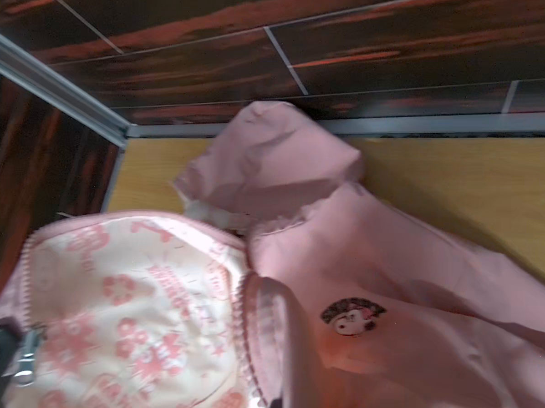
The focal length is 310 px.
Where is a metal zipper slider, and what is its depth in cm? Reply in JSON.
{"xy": [24, 377], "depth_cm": 19.5}
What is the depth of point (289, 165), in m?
0.401
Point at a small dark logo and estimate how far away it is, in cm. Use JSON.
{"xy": [352, 314], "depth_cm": 30.7}
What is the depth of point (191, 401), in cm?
24.8
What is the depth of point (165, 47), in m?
0.373
